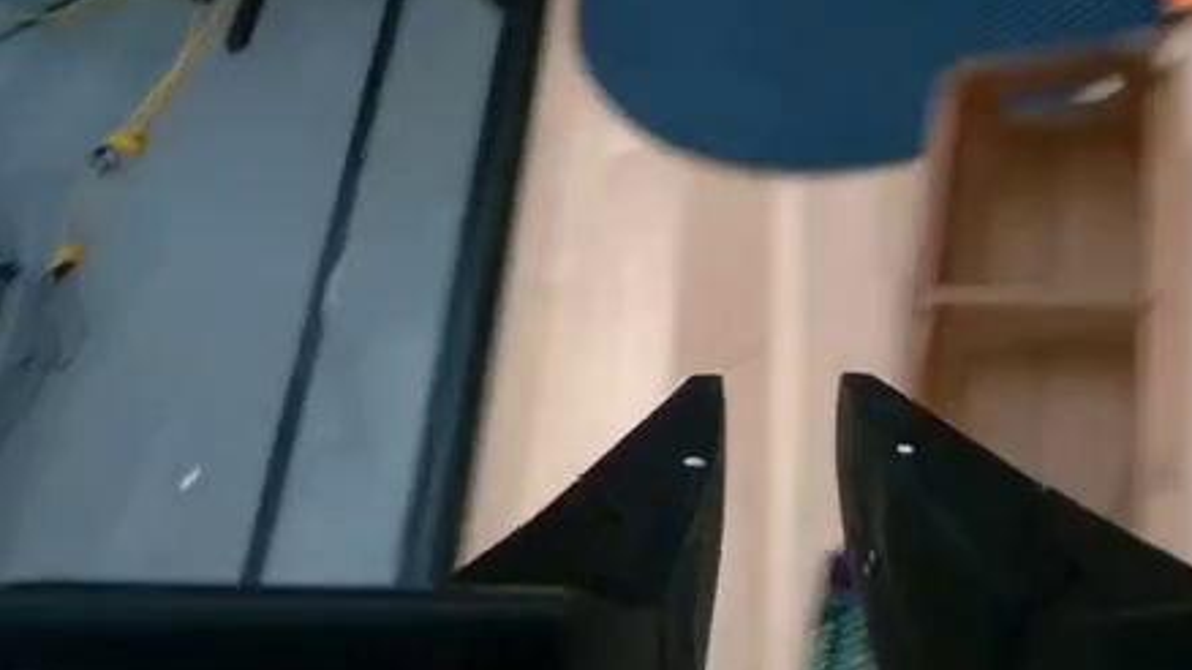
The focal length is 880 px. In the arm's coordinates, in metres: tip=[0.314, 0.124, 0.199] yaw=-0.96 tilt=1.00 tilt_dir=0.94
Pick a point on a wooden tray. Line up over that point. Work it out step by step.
Wooden tray: pixel (1030, 300)
Going straight down, the gripper lands at: (1053, 656)
Gap right in the image ≈ 0.020 m, after correcting for the viewing angle (in raw pixels, the point is left of the landing spot)
Gap up in the image ≈ 0.092 m
Image right, in the arm's axes = (cos(yaw), sin(yaw)) = (cos(-0.96), sin(-0.96)) = (0.574, -0.819)
Image up, in the arm's axes = (-sin(yaw), cos(yaw)) = (0.819, 0.574)
Move = gap right * image right + gap up * image up = 0.020 * (0.574, -0.819) + 0.092 * (0.819, 0.574) = (0.087, 0.036) m
New position = tip + move = (0.314, 0.124) + (0.087, 0.036) = (0.401, 0.160) m
Distance to move = sqrt(0.087^2 + 0.036^2) = 0.094 m
Lined up already (within 0.02 m)? 0.094 >= 0.02, so no
